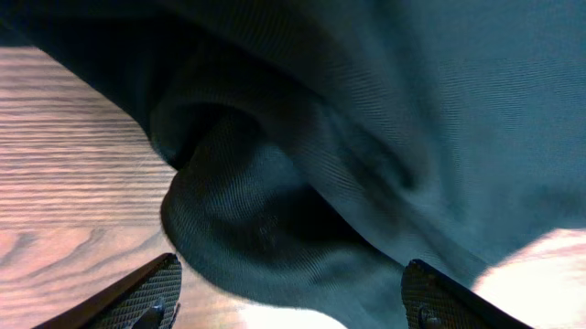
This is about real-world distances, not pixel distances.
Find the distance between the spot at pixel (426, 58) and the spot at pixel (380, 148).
around 1.4 inches
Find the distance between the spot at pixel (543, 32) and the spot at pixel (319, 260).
around 4.4 inches
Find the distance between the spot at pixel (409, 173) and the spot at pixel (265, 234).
around 2.5 inches
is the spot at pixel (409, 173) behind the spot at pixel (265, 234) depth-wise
yes
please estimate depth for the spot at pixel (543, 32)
around 4.1 inches
